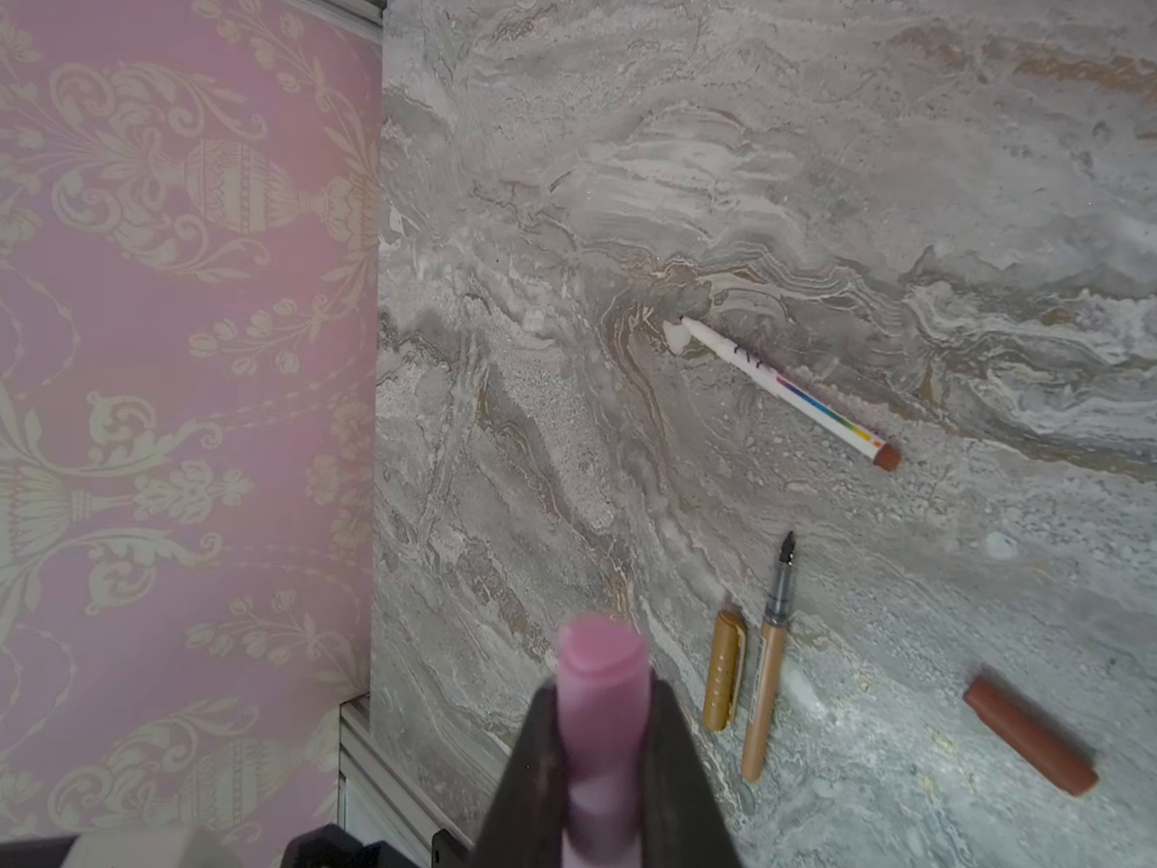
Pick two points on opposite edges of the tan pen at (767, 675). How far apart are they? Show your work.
Real size ≈ 12.4 cm
Edges: (750, 782), (791, 532)
Size in the image = sqrt((791 - 750)^2 + (782 - 532)^2) = 253 px
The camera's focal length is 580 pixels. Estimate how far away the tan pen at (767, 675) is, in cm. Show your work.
Distance = focal length * real size / size in the image = 580 * 12.4 / 253 = 28.4 cm
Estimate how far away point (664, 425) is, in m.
0.340
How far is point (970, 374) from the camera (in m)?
0.233
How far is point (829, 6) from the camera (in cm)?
27.4
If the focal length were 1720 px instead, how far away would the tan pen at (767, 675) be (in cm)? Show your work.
Distance = focal length * real size / size in the image = 1720 * 12.4 / 253 = 84.3 cm
